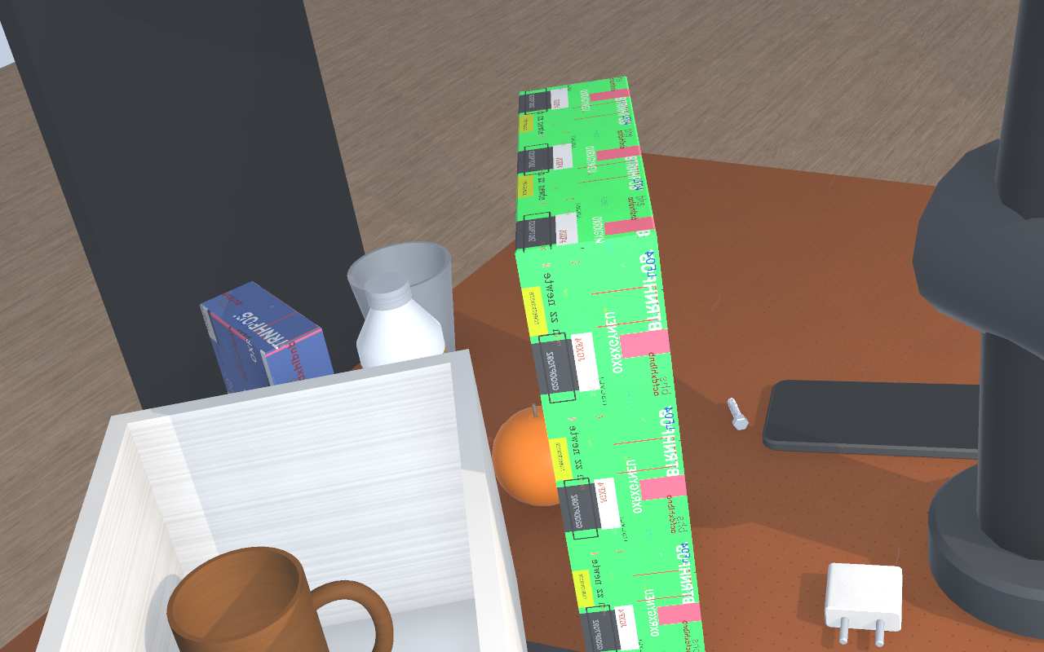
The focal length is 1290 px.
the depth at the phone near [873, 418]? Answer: Roughly 87.2 centimetres
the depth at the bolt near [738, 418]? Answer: Roughly 89.4 centimetres
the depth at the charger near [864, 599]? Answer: Roughly 71.8 centimetres
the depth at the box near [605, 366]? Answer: Roughly 56.0 centimetres
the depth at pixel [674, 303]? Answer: Roughly 106.3 centimetres
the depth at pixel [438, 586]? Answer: Roughly 77.8 centimetres
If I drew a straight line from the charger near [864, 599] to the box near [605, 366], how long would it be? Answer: Roughly 25.9 centimetres
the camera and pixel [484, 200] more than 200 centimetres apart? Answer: Yes
